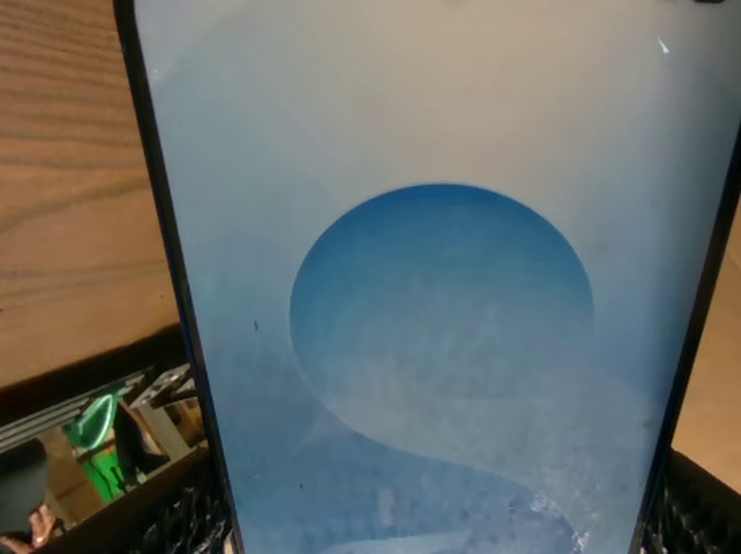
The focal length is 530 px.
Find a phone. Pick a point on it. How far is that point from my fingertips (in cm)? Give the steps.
Where the fingertips would meet: pixel (438, 478), depth ≈ 9.5 cm
Phone: pixel (448, 167), depth ≈ 6.6 cm
Ahead = object depth - fingertip depth = 6.6 - 9.5 = -2.9 cm
Right of the fingertips ≈ 0.2 cm
Down from the fingertips ≈ -4.9 cm
Total distance = √(ahead² + right² + down²) = √((-2.9)² + 0.2² + (-4.9)²) = 5.7 cm
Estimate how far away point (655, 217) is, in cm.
6.9
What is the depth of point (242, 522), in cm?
8.6
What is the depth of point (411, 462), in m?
0.08
